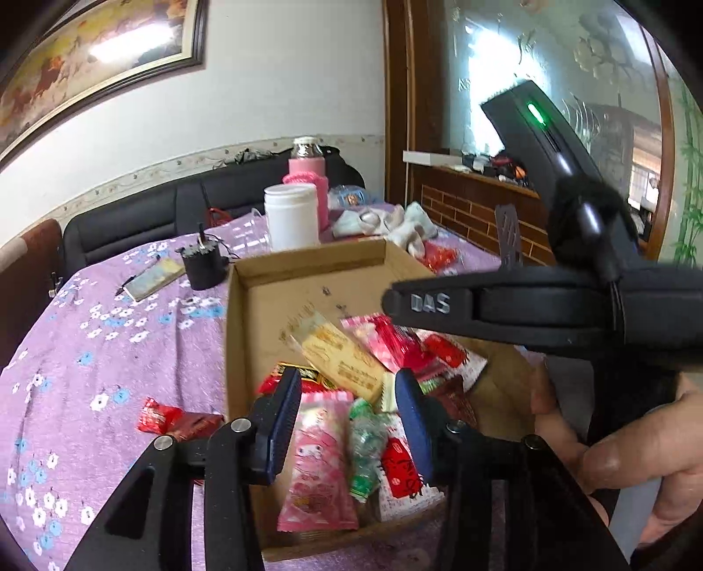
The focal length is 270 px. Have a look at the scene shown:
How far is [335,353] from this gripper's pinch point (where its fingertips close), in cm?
6.6

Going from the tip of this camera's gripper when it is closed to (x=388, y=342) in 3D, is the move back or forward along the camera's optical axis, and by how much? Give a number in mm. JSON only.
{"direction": "forward", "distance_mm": 74}

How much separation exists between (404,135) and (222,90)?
114.7 centimetres

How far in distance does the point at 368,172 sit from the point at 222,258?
162.8cm

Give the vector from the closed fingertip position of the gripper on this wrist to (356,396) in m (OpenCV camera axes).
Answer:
(0.007, 0.031, 0.050)

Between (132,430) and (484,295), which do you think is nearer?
(484,295)

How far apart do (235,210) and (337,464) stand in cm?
139.4

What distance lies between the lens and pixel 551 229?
0.198 ft

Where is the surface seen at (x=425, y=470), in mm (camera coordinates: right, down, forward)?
(22, 47, 63)

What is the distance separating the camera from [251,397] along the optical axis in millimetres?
191

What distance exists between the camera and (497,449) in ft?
0.206

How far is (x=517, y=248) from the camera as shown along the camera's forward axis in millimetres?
259

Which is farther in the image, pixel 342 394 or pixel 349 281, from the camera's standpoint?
pixel 349 281

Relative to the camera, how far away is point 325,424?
0.147m

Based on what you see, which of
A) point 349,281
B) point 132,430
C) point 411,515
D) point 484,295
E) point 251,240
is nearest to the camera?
point 484,295

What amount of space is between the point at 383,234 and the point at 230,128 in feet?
4.608

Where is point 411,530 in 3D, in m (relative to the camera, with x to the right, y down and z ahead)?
(0.037, 0.133, 0.113)

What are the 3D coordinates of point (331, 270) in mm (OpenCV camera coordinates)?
(-20, -42, 354)

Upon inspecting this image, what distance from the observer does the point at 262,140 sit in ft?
4.423

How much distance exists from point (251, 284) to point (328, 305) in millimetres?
108

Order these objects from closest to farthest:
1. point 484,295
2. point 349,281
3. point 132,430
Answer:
point 484,295 → point 132,430 → point 349,281

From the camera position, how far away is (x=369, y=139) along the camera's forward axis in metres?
1.605

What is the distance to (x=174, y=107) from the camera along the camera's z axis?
39.52 inches

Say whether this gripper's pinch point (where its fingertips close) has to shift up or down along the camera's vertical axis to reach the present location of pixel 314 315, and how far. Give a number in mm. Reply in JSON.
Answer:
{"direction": "up", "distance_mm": 25}

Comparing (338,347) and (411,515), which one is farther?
(338,347)

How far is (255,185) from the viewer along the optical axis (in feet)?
4.203

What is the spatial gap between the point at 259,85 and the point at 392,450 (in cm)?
179.7
